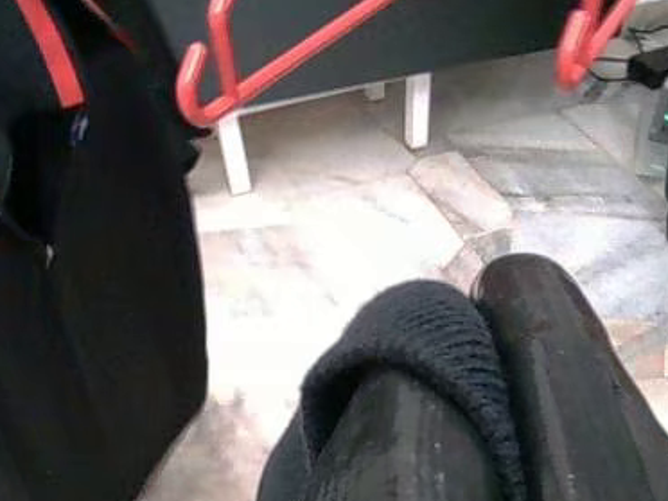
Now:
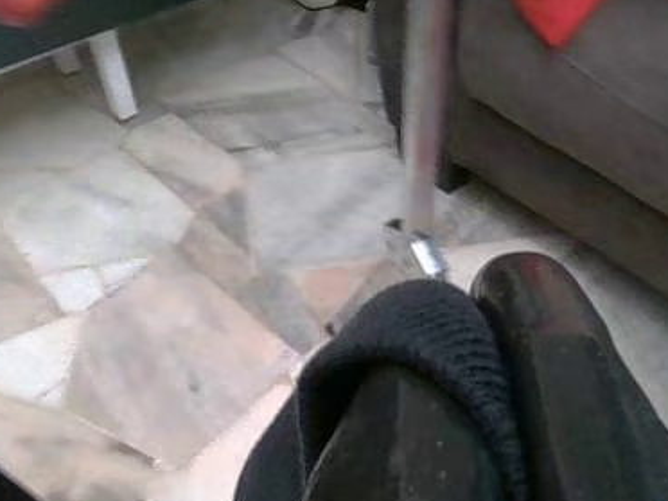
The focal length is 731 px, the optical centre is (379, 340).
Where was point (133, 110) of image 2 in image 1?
[424, 142]
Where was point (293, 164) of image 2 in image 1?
[560, 218]
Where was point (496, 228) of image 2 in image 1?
out of view
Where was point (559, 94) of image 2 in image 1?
out of view
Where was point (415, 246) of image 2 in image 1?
out of view
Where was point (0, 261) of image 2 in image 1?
[292, 247]
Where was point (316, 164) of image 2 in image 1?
[582, 222]
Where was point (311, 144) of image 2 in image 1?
[580, 203]
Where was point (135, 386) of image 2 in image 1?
hidden
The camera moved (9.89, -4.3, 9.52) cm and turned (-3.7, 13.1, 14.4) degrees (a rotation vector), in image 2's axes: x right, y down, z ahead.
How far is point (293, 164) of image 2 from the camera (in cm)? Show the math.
Same point in image 1: (560, 218)
Lens distortion: small
Without the rotation = (560, 218) rotated by (3.7, -13.1, -14.4) degrees = (351, 153)
Parallax in x = 351 − 293 = 58 px
Pixels from centre = 351 − 379 = -28 px
Depth = (focal length × move right − pixels from centre × move ahead) ÷ parallax = (731 × 9.89 − (-28) × 9.52) ÷ 58 = (7229.59 − (-266.56)) ÷ 58 = 7496.15 ÷ 58 = 129.2 cm
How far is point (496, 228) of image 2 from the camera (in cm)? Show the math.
Same point in image 1: out of view, so can't triangulate
Estimated depth ≈ 115.4 cm
